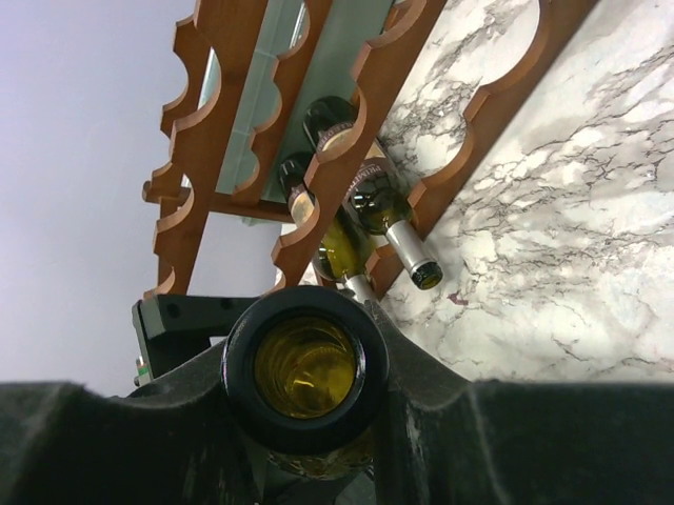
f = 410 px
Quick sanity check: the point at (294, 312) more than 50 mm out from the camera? Yes
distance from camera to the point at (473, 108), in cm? Roughly 33.9 cm from the viewpoint.
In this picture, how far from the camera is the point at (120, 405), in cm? It's about 3.7 cm away.
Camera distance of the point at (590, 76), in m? About 0.297 m.
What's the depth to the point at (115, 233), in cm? I'd estimate 74.4 cm.
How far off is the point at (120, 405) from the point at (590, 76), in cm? Roughly 35.9 cm in a straight line.
